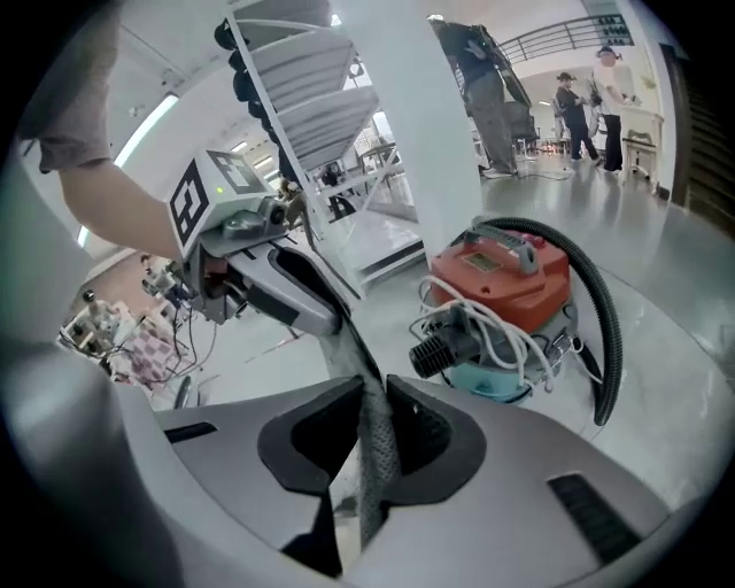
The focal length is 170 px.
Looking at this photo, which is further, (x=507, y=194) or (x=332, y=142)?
(x=332, y=142)

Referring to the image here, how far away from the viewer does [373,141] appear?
4.502 m

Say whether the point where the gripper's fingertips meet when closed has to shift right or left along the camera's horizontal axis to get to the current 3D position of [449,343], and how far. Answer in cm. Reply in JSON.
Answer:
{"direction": "right", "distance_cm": 10.7}

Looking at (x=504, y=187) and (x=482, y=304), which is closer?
(x=482, y=304)

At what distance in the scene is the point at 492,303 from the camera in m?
0.196

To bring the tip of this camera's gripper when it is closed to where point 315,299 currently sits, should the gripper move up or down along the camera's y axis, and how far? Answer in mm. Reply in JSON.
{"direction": "up", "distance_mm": 48}

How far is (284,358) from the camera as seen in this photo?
0.861m

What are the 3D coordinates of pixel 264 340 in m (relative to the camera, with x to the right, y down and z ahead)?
(-0.739, 0.324, 1.043)

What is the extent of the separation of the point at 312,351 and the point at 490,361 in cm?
81.2

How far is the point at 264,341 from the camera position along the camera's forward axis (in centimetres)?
103.7

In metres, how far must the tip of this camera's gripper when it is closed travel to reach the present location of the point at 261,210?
0.169

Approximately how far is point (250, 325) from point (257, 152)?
523.0 cm

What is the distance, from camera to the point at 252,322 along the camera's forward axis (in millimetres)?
1298

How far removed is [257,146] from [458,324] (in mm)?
6129

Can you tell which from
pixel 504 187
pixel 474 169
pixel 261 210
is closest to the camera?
pixel 261 210

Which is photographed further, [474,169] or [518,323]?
[474,169]

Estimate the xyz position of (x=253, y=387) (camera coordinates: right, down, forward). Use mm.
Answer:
(-652, 514, 760)

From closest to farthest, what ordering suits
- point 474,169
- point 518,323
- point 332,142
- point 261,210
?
1. point 261,210
2. point 518,323
3. point 474,169
4. point 332,142

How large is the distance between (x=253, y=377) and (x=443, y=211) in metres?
1.300

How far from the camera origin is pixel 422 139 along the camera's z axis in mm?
503

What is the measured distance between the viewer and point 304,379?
0.724 metres

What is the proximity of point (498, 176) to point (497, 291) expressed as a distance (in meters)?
1.890

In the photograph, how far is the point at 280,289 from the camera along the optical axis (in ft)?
0.397

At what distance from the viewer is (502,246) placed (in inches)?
10.35

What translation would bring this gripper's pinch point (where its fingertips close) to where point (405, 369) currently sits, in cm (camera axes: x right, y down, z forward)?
(13.1, 24.3, 52.7)

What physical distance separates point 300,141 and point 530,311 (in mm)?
1464

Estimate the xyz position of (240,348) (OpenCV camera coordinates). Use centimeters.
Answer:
(-98.2, 41.2, 106.5)
